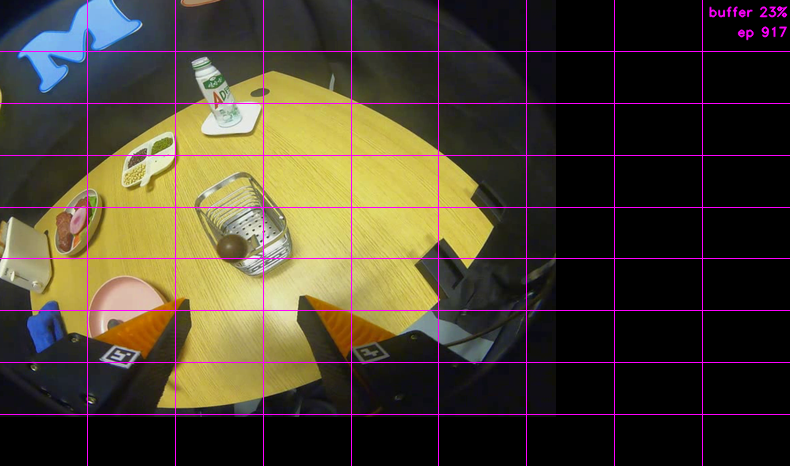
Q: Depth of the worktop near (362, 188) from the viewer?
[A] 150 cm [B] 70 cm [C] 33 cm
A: C
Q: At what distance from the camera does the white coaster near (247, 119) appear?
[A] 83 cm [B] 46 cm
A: B
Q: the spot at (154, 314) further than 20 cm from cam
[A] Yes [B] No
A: B
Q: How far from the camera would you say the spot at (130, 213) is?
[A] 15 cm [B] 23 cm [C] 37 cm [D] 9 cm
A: C
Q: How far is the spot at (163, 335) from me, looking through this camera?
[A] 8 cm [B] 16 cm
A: A
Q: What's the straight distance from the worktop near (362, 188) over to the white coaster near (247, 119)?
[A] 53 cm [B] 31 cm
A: B
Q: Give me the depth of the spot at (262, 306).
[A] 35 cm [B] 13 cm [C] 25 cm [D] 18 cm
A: C
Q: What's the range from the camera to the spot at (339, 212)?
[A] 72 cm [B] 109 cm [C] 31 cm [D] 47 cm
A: C
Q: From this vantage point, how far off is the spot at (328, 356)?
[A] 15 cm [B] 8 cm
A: B
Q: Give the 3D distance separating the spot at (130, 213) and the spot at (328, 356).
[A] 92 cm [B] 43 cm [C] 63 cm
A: B
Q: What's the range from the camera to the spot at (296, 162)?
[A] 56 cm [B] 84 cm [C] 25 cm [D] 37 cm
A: D
